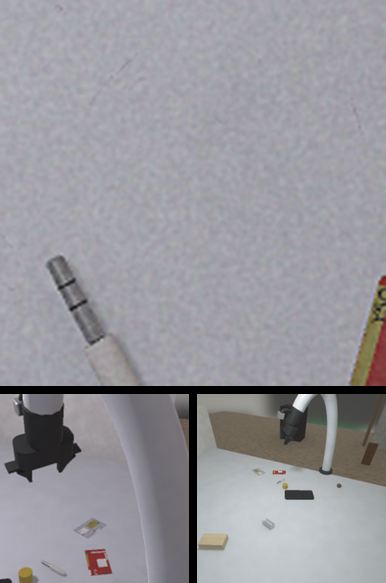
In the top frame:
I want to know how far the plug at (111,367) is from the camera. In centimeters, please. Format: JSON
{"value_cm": 34.5}
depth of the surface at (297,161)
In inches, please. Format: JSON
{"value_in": 14.7}
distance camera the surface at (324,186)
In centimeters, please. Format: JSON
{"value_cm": 37.5}
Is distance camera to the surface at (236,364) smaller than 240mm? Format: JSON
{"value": false}
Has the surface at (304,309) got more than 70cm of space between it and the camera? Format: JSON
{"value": false}
